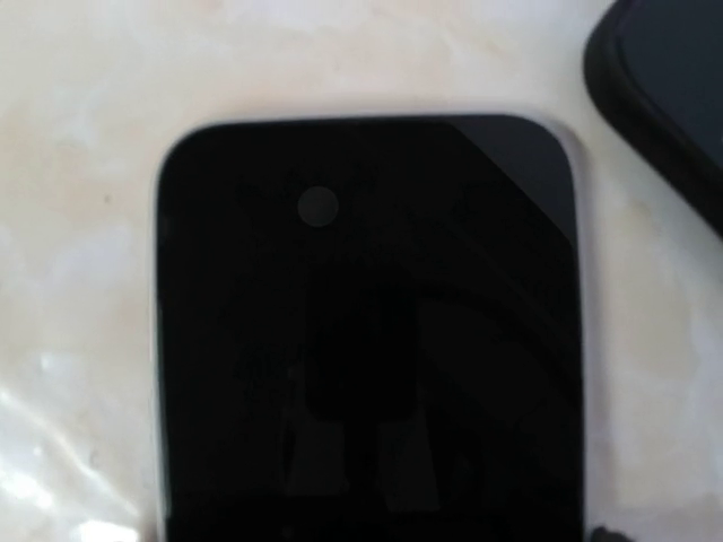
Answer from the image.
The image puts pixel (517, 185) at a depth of 9.0 cm.
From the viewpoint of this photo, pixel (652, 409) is 9.5 cm away.
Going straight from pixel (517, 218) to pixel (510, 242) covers 0.4 cm.
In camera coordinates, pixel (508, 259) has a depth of 8.9 cm.
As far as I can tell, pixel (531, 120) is 9.1 cm from the camera.
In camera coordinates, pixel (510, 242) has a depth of 8.9 cm.
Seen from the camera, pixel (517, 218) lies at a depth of 8.9 cm.
